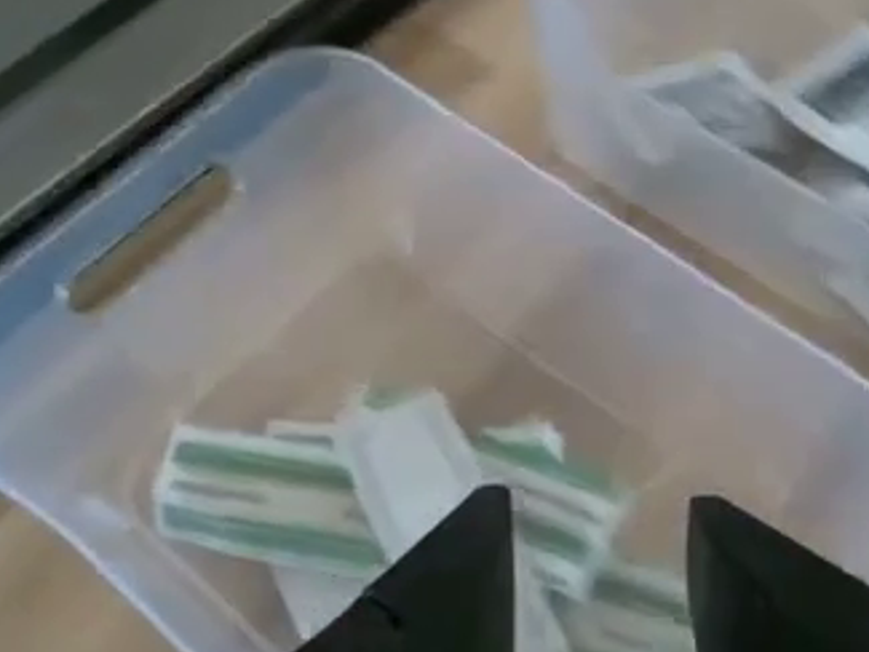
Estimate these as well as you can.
**Question:** The green-striped strip at (271, 535): lateral and vertical shift needed to align the TCP?
(a) 8.4 cm to the right, then 6.9 cm down (b) 8.4 cm to the left, then 6.9 cm down (c) 8.4 cm to the left, then 6.9 cm up (d) 8.4 cm to the right, then 6.9 cm up
**Answer:** (b) 8.4 cm to the left, then 6.9 cm down

**Question:** Is the green-striped strip at (271, 535) still farther away than 22 cm along the line the tool tip is pointing?
(a) Yes (b) No
**Answer:** (b) No

